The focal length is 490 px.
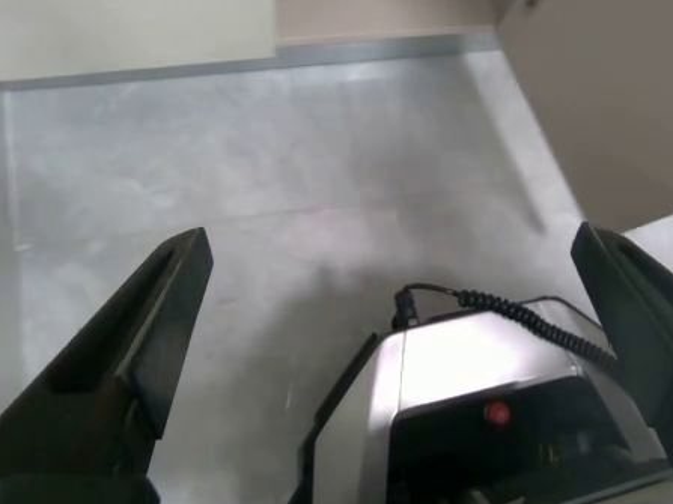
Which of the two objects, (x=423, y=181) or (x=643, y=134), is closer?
(x=643, y=134)

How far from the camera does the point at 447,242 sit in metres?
0.84

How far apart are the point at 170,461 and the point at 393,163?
0.60 meters

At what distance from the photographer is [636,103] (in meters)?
0.54

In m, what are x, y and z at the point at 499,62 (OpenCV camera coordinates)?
(0.305, -0.355, 0.900)

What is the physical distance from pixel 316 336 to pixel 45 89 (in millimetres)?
570

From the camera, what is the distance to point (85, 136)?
78.9 centimetres

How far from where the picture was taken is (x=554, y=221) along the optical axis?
0.86 m

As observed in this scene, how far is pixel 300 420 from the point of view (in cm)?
75.7

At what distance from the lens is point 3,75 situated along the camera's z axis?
24.77 inches

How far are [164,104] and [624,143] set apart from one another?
2.230 ft

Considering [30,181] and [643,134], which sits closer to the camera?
[643,134]

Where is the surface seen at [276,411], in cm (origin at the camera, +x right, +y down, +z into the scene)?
(-9.2, 24.6, 75.5)

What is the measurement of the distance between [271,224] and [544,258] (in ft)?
1.57

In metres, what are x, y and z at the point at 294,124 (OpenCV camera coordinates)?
(-0.069, -0.217, 0.833)

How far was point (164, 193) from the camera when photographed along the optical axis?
791 millimetres

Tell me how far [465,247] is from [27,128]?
73.4 cm

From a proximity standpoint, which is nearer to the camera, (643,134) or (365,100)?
(643,134)

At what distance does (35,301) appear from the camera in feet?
2.42

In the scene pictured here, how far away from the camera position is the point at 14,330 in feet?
2.40

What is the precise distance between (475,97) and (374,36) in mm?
272
